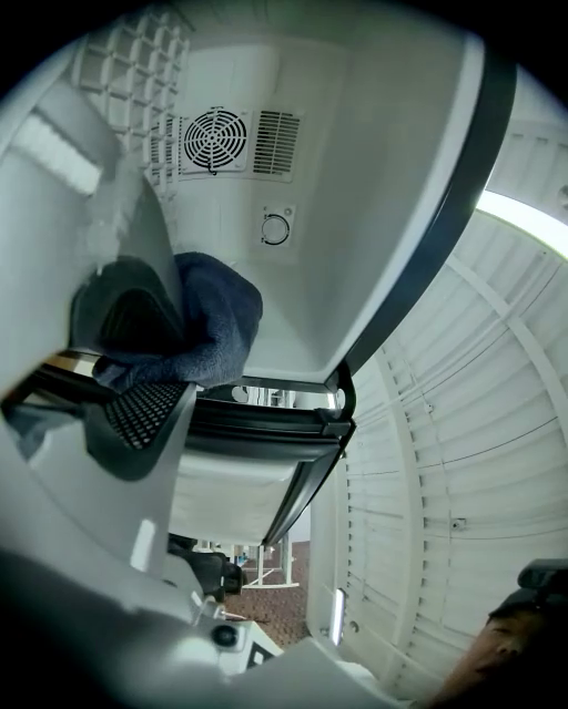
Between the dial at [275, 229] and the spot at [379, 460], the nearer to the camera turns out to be the dial at [275, 229].
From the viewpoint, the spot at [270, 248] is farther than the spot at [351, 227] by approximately 14.2 centimeters.
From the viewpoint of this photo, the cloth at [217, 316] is 8.8 centimeters away.
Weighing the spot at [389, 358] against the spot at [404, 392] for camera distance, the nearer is the spot at [404, 392].
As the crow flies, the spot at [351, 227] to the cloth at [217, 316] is 10.6 centimeters.
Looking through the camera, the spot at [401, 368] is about 190.6 centimeters away.
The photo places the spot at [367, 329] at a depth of 9.5 centimeters.
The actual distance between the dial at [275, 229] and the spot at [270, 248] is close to 3.0 centimeters.
